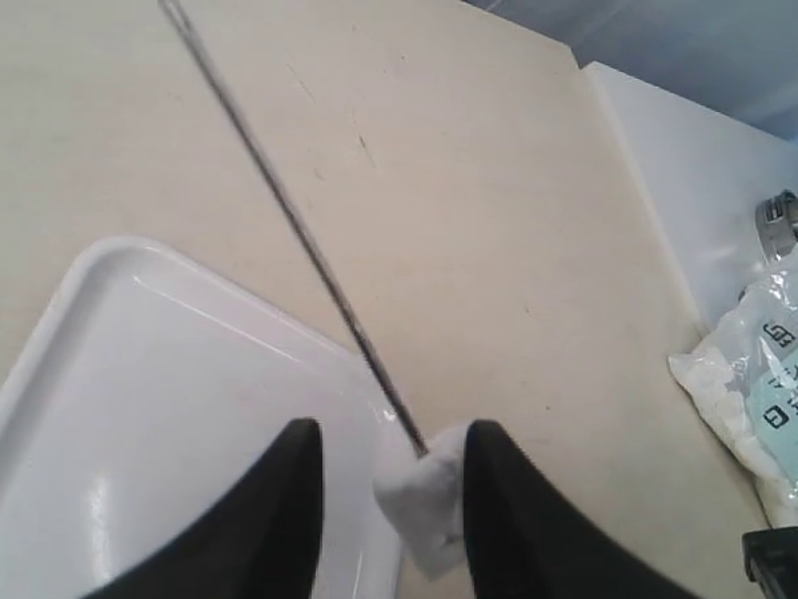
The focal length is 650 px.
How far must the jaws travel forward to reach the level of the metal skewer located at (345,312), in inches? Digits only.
9.9
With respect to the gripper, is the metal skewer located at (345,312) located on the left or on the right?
left
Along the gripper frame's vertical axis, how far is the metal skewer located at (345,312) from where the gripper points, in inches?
down: 2.9
